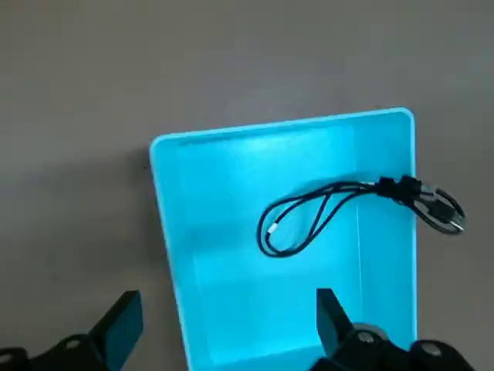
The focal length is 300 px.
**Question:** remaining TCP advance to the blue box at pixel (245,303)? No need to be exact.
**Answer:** 22 cm

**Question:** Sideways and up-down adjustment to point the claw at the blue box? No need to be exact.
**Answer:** right by 0 cm / down by 12 cm

